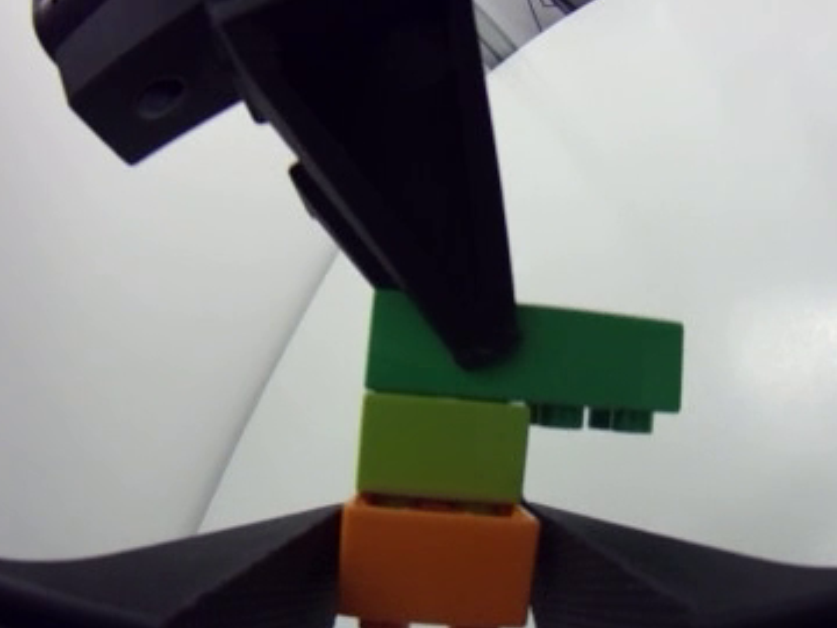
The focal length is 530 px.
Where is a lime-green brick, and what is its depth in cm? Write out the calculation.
Pixel: (442, 447)
Edge pixels: (362, 442), (524, 455)
Size in pixels = √((524 − 362)² + (455 − 442)²) = 163 px
Real size ≈ 2.9 cm
Distance = focal length × real size / size in pixels = 530 × 2.9 / 163 = 9.4 cm
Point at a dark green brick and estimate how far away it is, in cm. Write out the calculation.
Pixel: (598, 359)
Edge pixels: (522, 401), (532, 308)
Size in pixels = √((532 − 522)² + (401 − 308)²) = 94 px
Real size ≈ 1.7 cm
Distance = focal length × real size / size in pixels = 530 × 1.7 / 94 = 9.6 cm
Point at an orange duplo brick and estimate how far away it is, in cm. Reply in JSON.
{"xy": [438, 566], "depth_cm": 8.8}
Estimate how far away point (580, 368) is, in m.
0.095
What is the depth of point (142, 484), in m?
0.626
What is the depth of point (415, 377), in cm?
9.5
